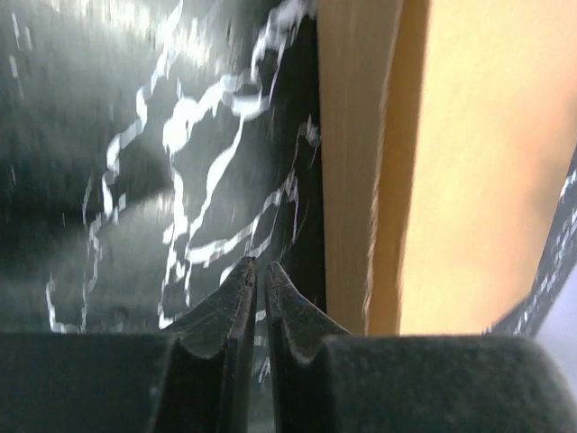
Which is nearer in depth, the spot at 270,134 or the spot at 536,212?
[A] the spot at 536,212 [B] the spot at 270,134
B
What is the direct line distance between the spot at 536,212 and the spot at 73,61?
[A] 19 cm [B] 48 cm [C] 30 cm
C
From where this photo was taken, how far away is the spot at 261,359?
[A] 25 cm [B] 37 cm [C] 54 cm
A
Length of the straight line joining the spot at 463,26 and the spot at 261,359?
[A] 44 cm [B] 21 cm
B
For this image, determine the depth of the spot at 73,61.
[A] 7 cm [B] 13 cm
B
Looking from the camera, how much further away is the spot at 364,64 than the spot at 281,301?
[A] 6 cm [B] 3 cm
A
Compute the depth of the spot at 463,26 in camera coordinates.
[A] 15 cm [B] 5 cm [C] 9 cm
A
